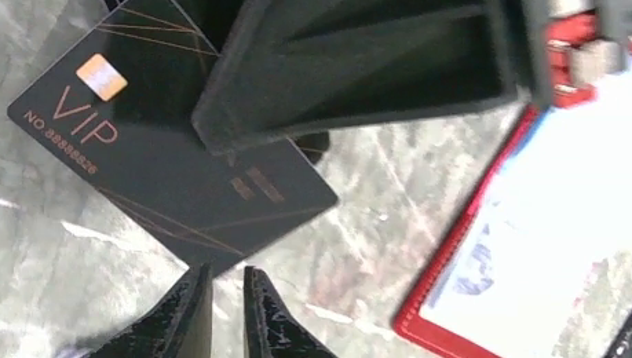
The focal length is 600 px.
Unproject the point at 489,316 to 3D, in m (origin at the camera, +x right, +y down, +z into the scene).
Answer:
(0.075, 0.060, 0.267)

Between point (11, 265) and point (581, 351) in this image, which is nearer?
point (11, 265)

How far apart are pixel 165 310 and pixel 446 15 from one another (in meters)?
0.082

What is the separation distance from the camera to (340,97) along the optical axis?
150 mm

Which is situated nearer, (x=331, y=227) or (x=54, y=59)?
(x=54, y=59)

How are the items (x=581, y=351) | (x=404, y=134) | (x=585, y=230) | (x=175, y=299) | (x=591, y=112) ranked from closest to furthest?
1. (x=175, y=299)
2. (x=404, y=134)
3. (x=591, y=112)
4. (x=585, y=230)
5. (x=581, y=351)

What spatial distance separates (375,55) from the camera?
0.143 meters

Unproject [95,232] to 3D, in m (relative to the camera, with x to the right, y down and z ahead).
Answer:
(-0.067, 0.016, 0.173)

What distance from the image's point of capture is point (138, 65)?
0.512ft

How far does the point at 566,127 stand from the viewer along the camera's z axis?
0.862 ft

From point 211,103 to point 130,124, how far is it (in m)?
0.026

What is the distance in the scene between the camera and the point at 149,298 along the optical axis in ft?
0.619

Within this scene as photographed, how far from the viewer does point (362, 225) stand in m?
0.228

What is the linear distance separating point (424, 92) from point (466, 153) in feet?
0.360

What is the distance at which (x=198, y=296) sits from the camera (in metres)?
0.119

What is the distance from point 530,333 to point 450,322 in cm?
5.7

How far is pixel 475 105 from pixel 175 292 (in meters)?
0.077

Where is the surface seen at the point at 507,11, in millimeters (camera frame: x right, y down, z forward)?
(37, -32, 122)

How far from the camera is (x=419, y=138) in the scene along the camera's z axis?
23.1 centimetres

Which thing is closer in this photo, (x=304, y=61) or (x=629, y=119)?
(x=304, y=61)

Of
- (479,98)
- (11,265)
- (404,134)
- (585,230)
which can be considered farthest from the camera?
(585,230)

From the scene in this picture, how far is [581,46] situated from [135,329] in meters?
0.097

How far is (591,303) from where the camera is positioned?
0.331 meters
